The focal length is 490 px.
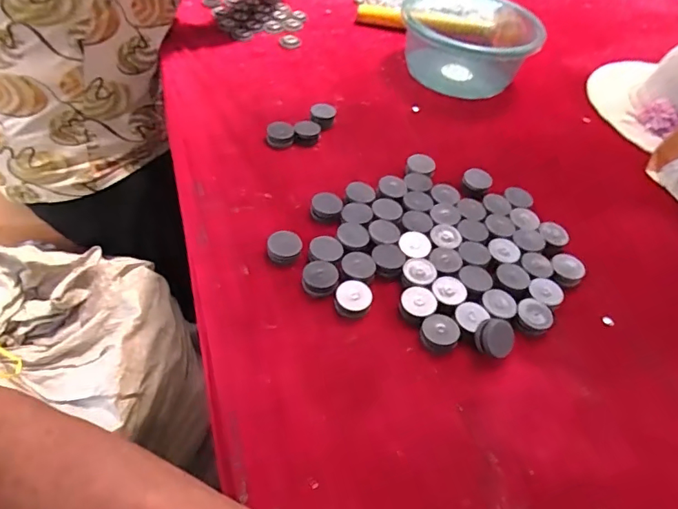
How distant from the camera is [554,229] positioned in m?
0.532

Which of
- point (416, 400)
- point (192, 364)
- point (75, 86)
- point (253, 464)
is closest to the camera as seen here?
point (253, 464)

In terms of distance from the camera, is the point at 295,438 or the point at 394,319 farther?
the point at 394,319

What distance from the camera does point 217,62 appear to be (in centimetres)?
71.3

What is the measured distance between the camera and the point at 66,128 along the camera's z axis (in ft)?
2.292

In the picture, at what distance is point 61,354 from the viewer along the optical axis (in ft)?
2.316

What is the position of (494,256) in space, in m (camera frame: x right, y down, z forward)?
(0.162, 0.002, 0.512)

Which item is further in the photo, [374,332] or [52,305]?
[52,305]

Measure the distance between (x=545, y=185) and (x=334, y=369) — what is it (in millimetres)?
400

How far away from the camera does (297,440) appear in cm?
37.7

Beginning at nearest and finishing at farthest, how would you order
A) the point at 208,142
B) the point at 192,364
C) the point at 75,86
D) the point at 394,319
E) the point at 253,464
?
the point at 253,464, the point at 394,319, the point at 208,142, the point at 75,86, the point at 192,364

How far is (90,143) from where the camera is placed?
725 millimetres

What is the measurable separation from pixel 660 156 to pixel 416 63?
0.371 meters

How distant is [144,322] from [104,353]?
67mm

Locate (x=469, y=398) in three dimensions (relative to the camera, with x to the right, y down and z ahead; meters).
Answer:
(0.111, 0.122, 0.417)

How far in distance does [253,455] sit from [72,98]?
0.572m

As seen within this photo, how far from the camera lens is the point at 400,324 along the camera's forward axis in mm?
455

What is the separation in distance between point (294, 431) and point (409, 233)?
23.6 centimetres

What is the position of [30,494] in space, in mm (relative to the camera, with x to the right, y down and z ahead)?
(-186, 144, 296)

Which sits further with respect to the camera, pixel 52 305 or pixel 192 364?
pixel 192 364

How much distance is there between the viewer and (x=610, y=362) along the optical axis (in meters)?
0.456

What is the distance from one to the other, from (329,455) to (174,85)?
536 millimetres

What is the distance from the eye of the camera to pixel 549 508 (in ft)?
1.204
